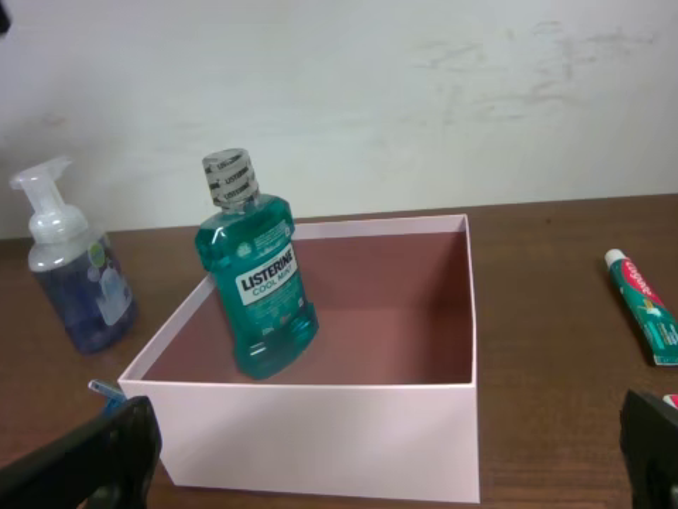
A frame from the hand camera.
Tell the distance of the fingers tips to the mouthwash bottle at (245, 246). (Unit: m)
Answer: Approx. 0.245 meters.
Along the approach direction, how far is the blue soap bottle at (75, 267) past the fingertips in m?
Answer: Approx. 0.290 meters.
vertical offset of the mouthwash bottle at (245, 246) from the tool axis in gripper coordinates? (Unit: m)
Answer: 0.057 meters down.
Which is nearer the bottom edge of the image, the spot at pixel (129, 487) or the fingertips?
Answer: The spot at pixel (129, 487).
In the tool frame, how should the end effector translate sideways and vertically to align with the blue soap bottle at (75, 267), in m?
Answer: 0.272 meters left, 0.110 meters down.
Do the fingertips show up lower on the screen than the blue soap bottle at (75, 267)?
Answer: Yes.
